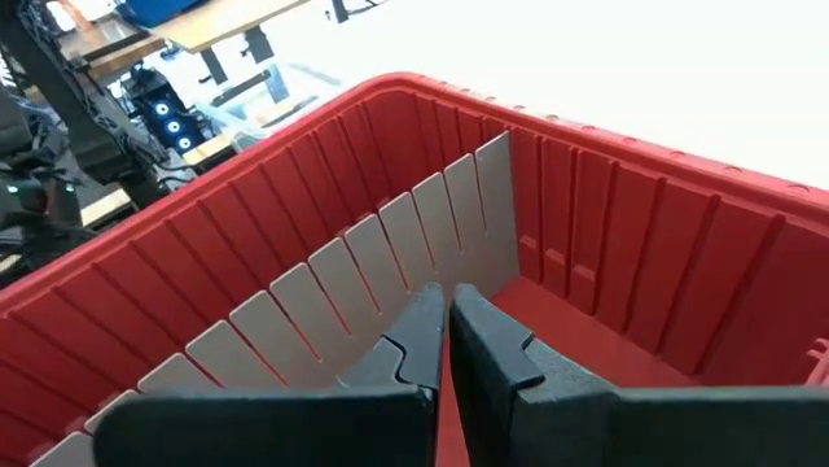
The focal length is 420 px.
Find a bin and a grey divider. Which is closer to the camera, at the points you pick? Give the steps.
Bin: at (640, 247), depth ≈ 31.6 cm
Grey divider: at (220, 350), depth ≈ 28.1 cm
Compare the depths: 28.1 < 31.6
Closer: grey divider
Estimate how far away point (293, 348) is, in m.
0.323
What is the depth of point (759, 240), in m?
0.242
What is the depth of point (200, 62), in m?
3.358
